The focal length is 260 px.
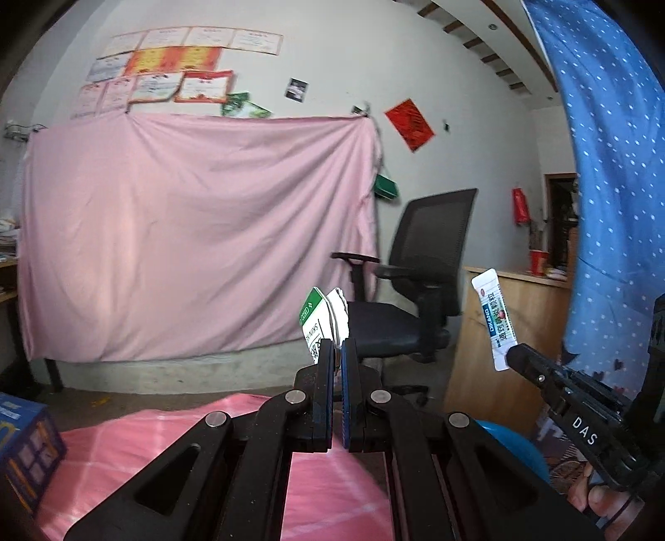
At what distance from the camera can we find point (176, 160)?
86.0cm

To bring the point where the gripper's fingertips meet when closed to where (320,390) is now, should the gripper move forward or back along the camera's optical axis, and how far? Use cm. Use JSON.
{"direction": "back", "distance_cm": 4.7}

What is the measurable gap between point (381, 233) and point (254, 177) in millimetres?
742

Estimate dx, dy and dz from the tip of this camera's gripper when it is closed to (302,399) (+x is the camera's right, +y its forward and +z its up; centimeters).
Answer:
(-1.0, -5.4, -0.4)

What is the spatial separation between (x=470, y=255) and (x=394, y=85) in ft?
4.526

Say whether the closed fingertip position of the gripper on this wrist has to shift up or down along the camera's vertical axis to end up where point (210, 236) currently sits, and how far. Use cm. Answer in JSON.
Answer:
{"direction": "up", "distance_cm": 22.3}

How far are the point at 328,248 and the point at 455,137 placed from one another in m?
1.431

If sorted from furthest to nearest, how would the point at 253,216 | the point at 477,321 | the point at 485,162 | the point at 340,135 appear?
the point at 485,162, the point at 340,135, the point at 253,216, the point at 477,321

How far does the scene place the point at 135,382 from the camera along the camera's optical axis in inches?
35.27

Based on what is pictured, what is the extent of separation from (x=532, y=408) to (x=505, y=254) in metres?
2.017

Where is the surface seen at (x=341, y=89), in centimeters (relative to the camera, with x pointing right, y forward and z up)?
(4.6, 116.5, 109.8)

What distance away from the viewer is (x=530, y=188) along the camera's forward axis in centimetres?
229.6

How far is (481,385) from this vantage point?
25.98 inches

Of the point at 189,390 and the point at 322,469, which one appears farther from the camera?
the point at 189,390

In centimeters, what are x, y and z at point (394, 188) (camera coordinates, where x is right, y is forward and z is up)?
(32.8, 129.5, 50.2)

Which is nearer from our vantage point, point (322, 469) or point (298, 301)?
point (322, 469)

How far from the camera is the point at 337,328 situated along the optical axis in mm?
128

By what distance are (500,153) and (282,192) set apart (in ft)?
7.377

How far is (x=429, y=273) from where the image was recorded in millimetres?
610

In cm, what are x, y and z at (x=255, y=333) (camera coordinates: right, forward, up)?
(-36.1, 111.9, -24.2)

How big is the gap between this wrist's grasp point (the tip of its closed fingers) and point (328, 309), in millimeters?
20

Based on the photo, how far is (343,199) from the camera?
1204 mm

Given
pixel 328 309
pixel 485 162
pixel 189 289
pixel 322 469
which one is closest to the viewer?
pixel 328 309

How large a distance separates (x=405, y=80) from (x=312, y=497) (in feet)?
6.770

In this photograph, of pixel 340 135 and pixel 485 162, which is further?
pixel 485 162

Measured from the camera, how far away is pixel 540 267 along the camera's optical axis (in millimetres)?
617

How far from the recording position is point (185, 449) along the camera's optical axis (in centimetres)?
5.0
